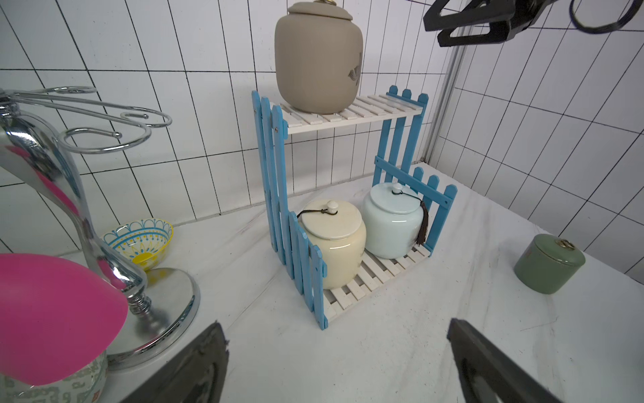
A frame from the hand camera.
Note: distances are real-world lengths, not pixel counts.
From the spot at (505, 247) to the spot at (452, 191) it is 0.27 m.
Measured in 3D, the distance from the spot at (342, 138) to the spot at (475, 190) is 0.51 m.
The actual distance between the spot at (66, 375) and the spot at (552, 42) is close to 1.01 m.
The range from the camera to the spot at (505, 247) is 0.55 m.
